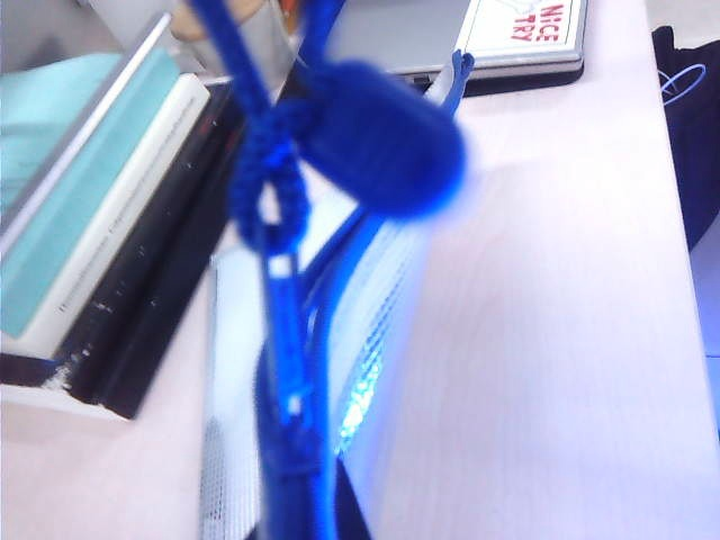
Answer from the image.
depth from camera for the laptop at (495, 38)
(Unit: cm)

40.0 cm, roughly.

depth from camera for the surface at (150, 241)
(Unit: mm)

It's roughly 358 mm from the lens.

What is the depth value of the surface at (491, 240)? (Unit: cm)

Looks like 32.0 cm.

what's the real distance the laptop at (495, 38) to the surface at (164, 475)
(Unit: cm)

About 38.3 cm, straight-line.

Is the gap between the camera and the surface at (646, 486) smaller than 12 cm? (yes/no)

no

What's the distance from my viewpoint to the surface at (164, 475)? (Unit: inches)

Roughly 11.6 in.

